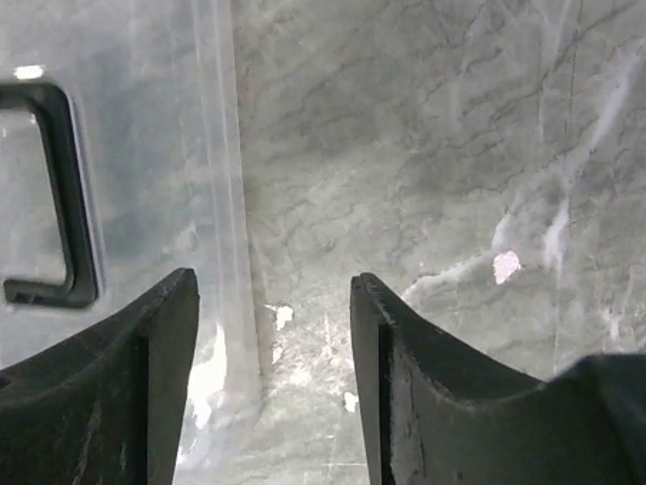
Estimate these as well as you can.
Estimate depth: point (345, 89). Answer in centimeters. Estimated at 17.0 centimeters.
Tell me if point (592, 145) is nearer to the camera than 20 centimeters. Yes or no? Yes
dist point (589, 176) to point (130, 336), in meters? I'd say 0.134 meters.
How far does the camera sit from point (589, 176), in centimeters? Approximately 16.4 centimeters.
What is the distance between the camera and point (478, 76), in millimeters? About 161 millimeters from the camera.
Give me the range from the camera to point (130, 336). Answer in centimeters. It's about 9.6 centimeters away.
